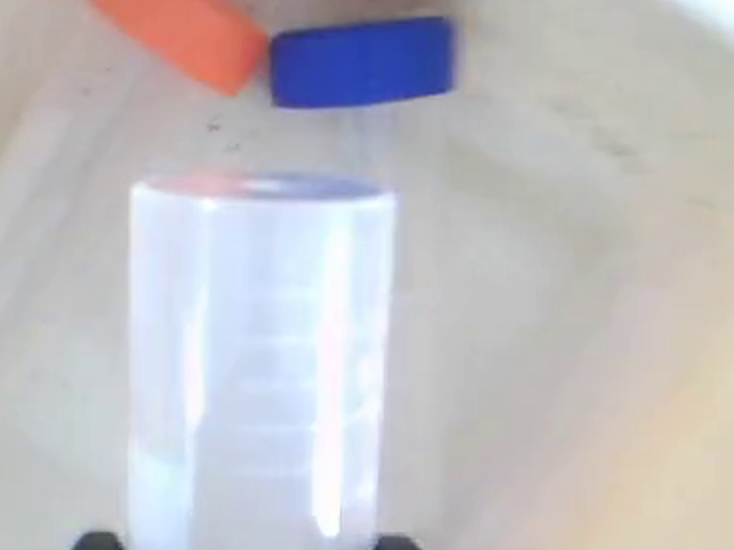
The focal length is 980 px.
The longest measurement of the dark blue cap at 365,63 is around 3 cm.
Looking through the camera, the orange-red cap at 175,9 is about 17 cm away.
